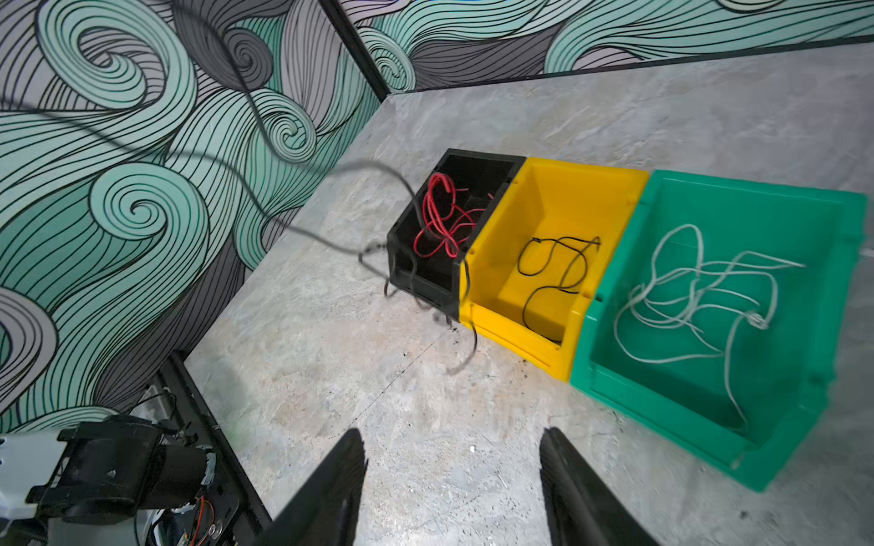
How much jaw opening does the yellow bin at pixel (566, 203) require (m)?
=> 0.118 metres
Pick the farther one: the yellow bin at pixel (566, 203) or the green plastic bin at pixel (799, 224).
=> the yellow bin
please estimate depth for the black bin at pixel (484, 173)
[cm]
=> 39.5 centimetres
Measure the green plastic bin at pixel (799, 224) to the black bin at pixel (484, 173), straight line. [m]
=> 0.282 metres
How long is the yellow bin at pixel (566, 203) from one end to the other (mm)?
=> 181 millimetres
